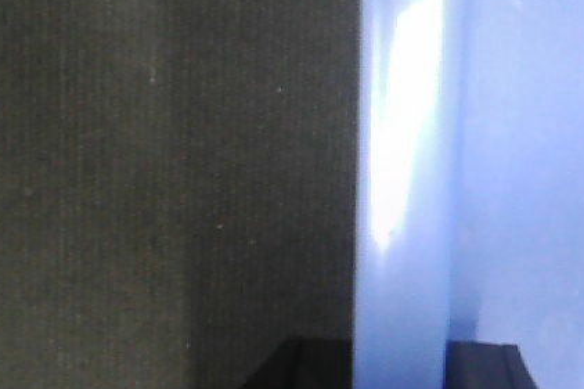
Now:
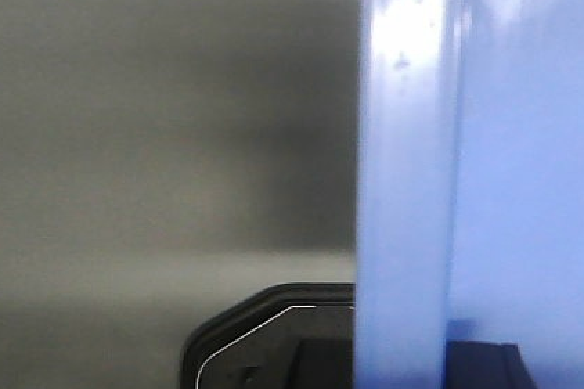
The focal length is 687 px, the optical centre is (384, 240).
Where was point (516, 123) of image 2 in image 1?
[517, 133]
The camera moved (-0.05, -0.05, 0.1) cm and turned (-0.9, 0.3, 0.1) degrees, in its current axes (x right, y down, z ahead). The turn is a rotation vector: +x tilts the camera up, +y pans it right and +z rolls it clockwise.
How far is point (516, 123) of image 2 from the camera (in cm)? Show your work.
In image 1: (517, 133)
Lens distortion: small
Corrected for the turn = (517, 133) rotated by (0.9, -0.3, -0.1) degrees = (513, 122)
Shift in x = 513 − 516 = -3 px, too small to triangulate
Depth by eye ≈ 12.6 cm
